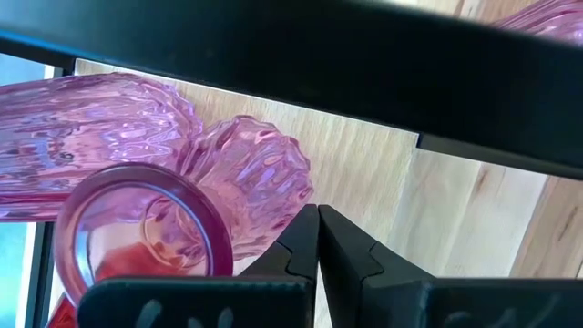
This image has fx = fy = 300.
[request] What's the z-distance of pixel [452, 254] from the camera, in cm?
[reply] roughly 21.1 cm
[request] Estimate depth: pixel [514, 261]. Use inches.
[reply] roughly 8.2 in
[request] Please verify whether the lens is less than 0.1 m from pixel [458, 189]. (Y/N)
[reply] N
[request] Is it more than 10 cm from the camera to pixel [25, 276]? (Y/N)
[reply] Y
